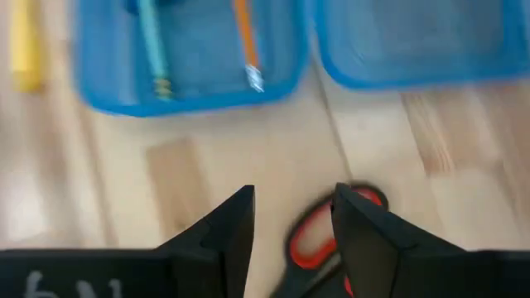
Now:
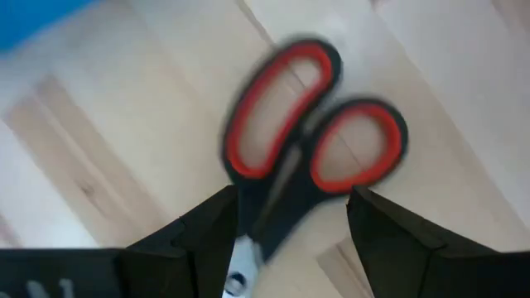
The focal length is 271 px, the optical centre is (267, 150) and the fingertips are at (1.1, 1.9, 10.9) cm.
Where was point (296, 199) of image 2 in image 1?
[328, 295]
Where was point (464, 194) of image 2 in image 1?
out of view
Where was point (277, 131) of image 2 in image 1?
[329, 239]
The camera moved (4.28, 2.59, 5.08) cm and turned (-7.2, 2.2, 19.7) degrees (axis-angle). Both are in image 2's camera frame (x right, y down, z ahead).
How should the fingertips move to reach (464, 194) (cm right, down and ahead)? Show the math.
Match in image 1: out of view, so can't triangulate
Depth ~ 11.8 cm
Right of the camera ~ 8.8 cm
Down from the camera ~ 2.0 cm
From the fingertips = (right, down, depth) - fingertips = (8.8, 2.0, 11.8) - (1.1, 1.9, 10.9) = (7.7, 0.1, 0.9) cm
Would the fingertips close on that exact spot? no
